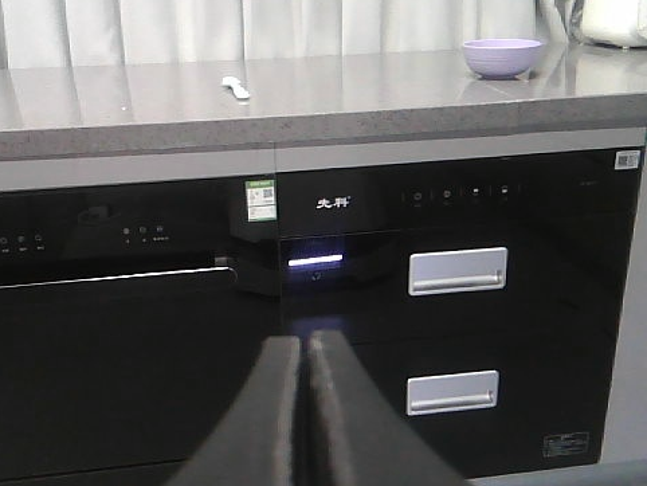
- Figure out whether point [290, 27] or point [124, 313] is nearer the camera. Format: JSON
- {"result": "point [124, 313]"}
- How much distance separates the camera from point [506, 130], in centimeters? Format: JSON
- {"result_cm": 102.5}
- What's the depth of point [563, 258] in this frame, in centimeters? Format: JSON
- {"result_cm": 113.6}
- How far away from the viewer does point [219, 142] sit, in centimeters? Format: JSON
- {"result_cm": 96.0}
- What's the distance to point [357, 267] from the camera position, in centimeters? Format: JSON
- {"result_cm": 108.6}
- Please report the distance between the lens and point [467, 176]. [centimeters] Format: JSON
- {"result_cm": 105.1}
